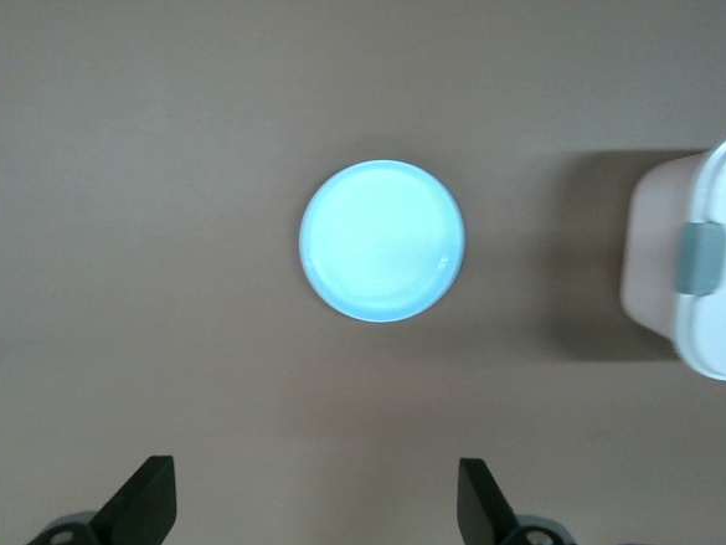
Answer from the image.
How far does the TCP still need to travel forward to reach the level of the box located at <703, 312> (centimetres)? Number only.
27.9
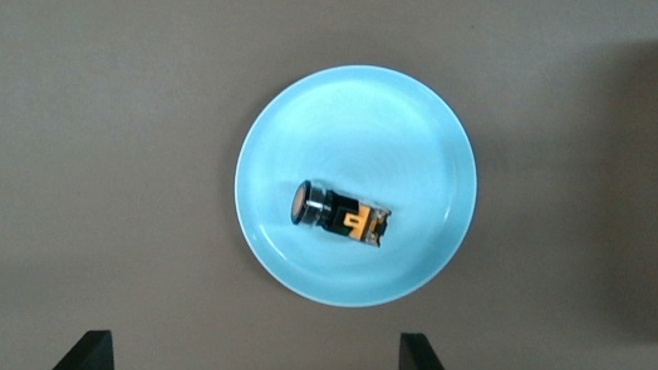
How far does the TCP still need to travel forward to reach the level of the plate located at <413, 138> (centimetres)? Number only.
22.7
